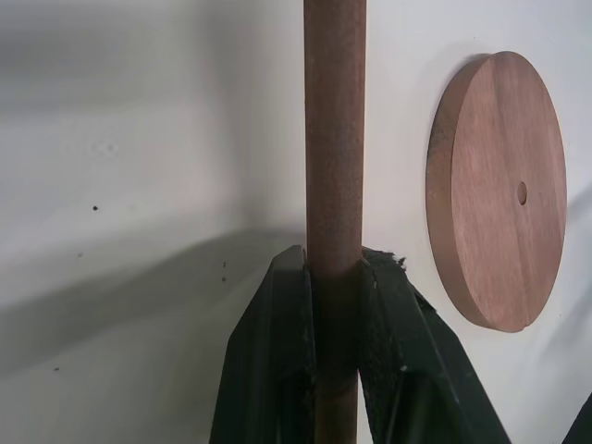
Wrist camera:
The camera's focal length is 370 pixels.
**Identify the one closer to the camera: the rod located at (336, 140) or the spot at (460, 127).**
the rod located at (336, 140)

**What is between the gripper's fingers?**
A brown rod.

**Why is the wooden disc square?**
The wooden disc is round, not square.

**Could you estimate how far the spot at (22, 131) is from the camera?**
roughly 7.3 cm

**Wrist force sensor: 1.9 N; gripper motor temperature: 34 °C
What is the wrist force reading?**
1.9 N

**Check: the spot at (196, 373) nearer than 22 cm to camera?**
yes

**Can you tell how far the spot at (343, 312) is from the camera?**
roughly 8.0 cm

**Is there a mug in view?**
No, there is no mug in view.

